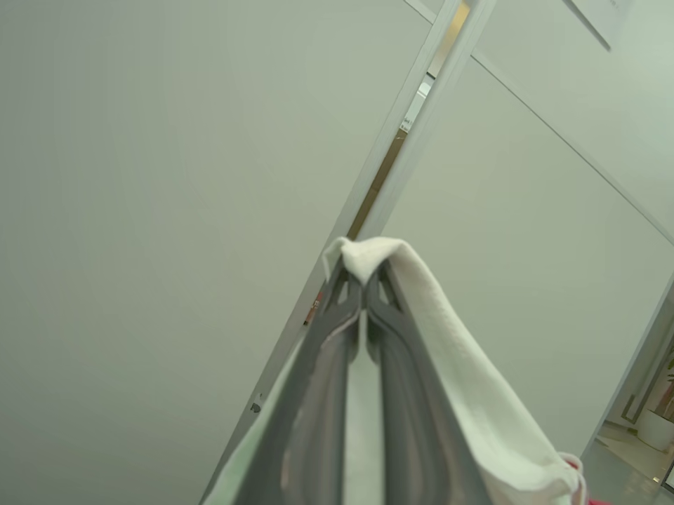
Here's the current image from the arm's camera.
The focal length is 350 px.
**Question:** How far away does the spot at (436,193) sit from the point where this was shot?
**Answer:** Maybe 67.5 centimeters.

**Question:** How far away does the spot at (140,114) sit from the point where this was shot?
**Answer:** Maybe 49.2 centimeters.

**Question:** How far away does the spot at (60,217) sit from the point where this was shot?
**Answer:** Maybe 48.8 centimeters.

